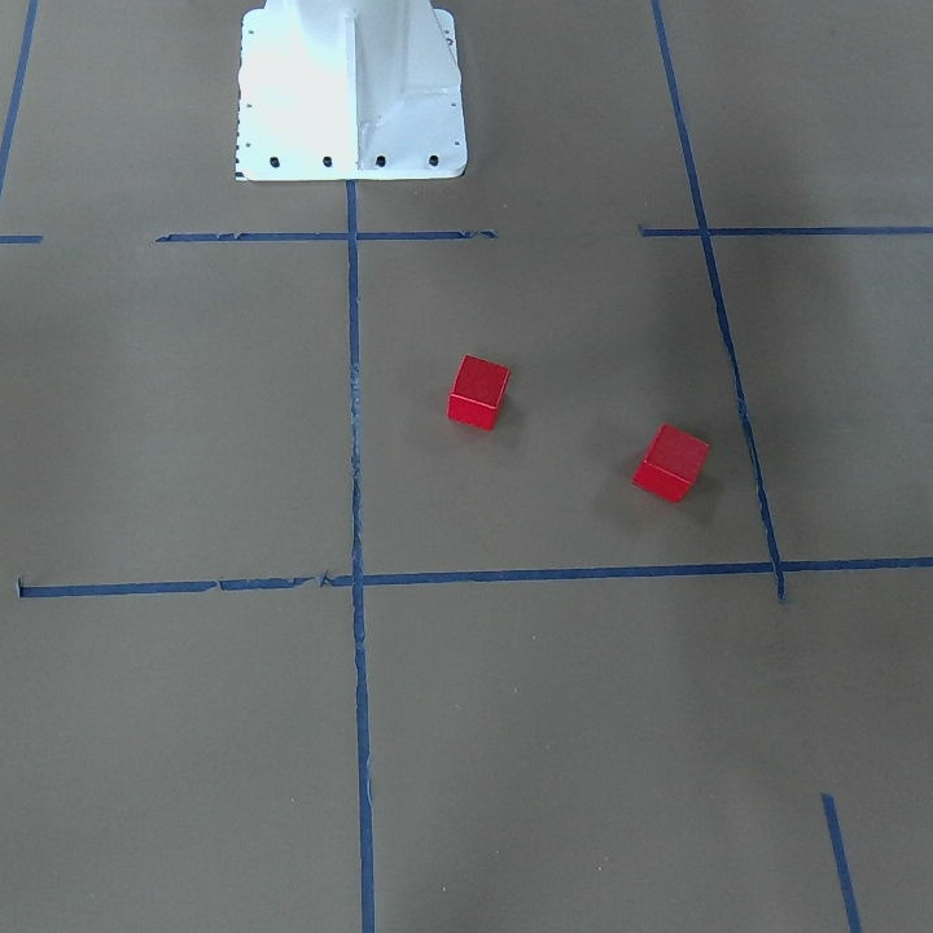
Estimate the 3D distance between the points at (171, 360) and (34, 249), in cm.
21.1
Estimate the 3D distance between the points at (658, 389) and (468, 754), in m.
0.421
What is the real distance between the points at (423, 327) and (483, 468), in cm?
17.6
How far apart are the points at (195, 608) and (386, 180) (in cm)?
53.2
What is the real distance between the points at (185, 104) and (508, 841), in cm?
88.6
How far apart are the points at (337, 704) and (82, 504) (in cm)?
31.1
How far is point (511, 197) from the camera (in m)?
1.024
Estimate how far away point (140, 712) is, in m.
0.779
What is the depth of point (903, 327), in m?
0.979
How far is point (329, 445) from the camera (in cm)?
88.7
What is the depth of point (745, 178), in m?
1.062
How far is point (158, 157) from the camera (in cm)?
102.9
